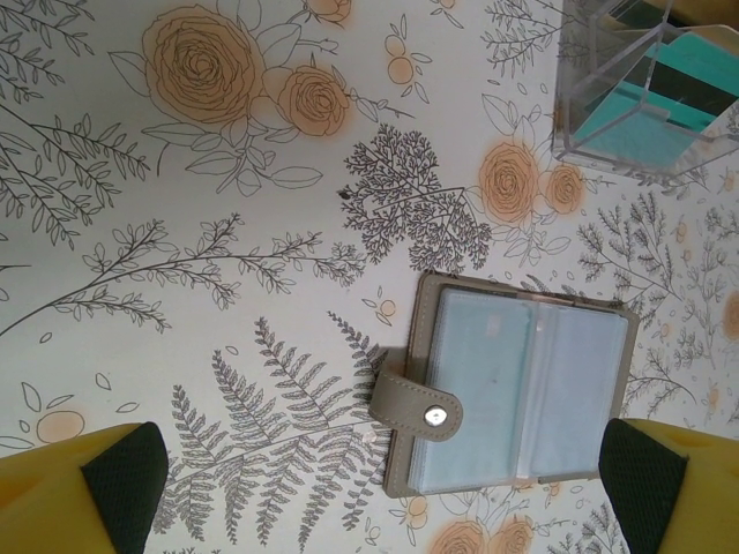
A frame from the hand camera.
Operator: Determine if the end effector, advanced 20 cm along its pointing direction, would still be short of the card holder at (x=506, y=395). (yes/no)
Robot: no
Operator: Does the card holder lie left or right of the jaws? Tell me briefly.
Robot: Should be right.
Operator: gripper to the round snap at (x=434, y=416): go left or go right? Tell me briefly.
Robot: Right!
Operator: What advance is still needed to bring the fingertips level with the round snap at (x=434, y=416)? Tell me briefly.
Robot: 7.5 cm in the pointing direction.
